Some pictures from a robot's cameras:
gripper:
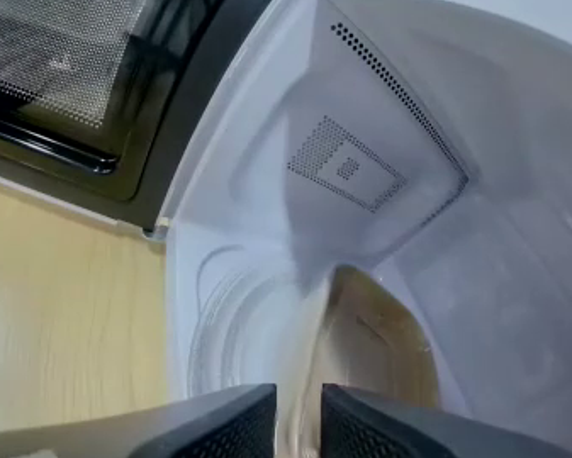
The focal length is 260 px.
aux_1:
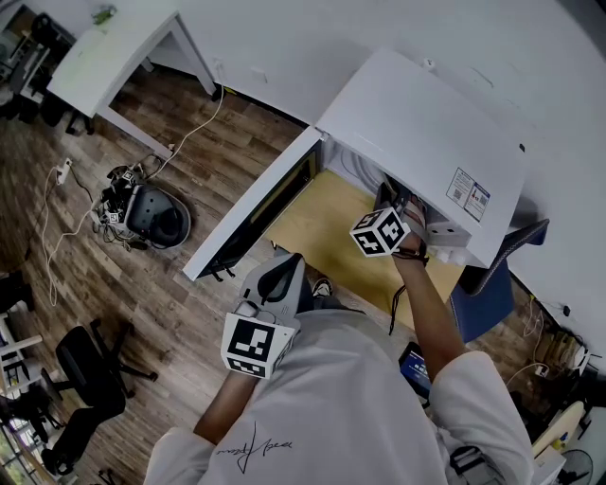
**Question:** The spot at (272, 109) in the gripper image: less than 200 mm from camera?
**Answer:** Yes.

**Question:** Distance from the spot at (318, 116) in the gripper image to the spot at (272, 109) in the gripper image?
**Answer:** 50 mm.

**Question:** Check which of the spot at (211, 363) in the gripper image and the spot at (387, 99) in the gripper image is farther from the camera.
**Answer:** The spot at (387, 99) in the gripper image.

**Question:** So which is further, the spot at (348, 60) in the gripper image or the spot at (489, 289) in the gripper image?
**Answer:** The spot at (489, 289) in the gripper image.

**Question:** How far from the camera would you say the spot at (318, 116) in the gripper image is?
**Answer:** 192 mm.

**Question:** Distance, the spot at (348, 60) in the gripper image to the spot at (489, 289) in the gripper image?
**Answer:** 269 mm.

